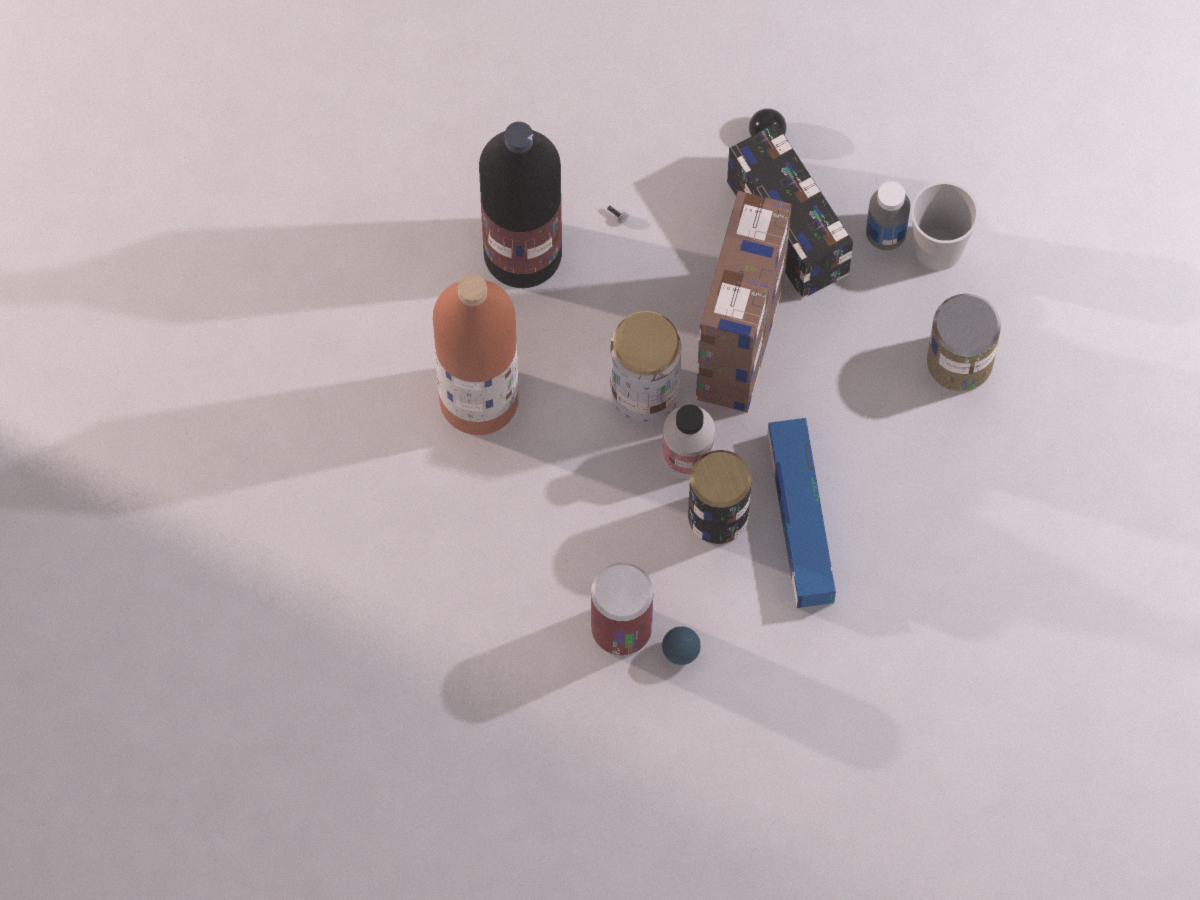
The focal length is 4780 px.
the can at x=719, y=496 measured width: 0.06 m
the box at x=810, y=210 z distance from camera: 5.27 m
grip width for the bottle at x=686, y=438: 0.05 m
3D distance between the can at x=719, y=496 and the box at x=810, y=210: 0.36 m
